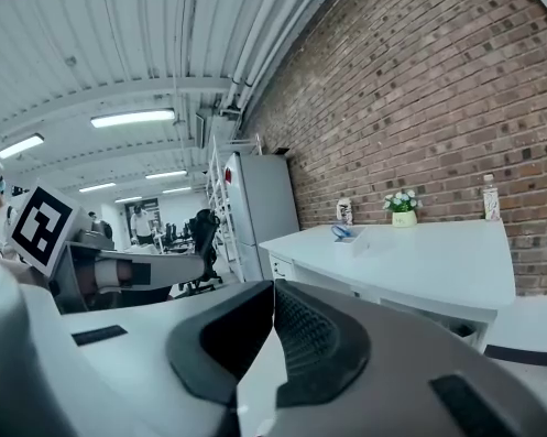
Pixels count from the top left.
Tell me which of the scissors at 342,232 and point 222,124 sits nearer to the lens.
Looking at the scissors at 342,232 and point 222,124, what sits nearer the lens is the scissors at 342,232.

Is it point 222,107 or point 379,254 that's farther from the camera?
From the camera's viewpoint, the farther of point 222,107 and point 379,254 is point 222,107.

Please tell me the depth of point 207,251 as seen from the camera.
In camera coordinates, point 207,251 has a depth of 1.94 metres.

